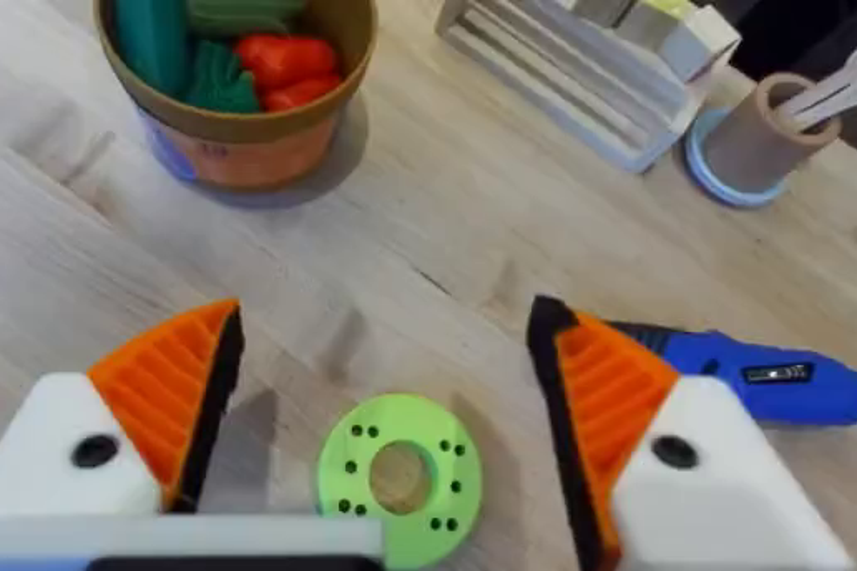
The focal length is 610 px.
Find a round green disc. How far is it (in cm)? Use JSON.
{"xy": [399, 473], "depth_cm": 33.4}
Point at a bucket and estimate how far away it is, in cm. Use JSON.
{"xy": [241, 100], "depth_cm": 32.4}
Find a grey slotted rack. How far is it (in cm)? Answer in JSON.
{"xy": [583, 67], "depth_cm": 42.0}
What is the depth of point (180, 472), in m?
0.152
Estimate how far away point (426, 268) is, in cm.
38.3
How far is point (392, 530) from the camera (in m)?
0.308
